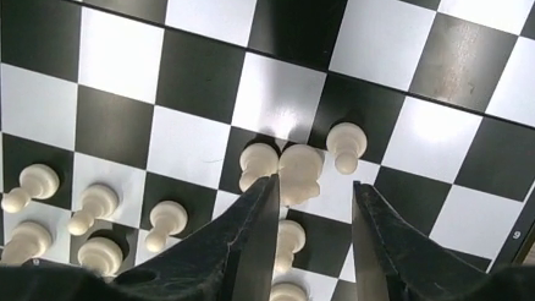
After the wrist spins the camera 360 degrees about its viewing axis, where does the white pawn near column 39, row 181 appear, left or right? -> left
Which sideways error, left or right from the camera's view, does the white pawn have when the gripper is the reference? -> left
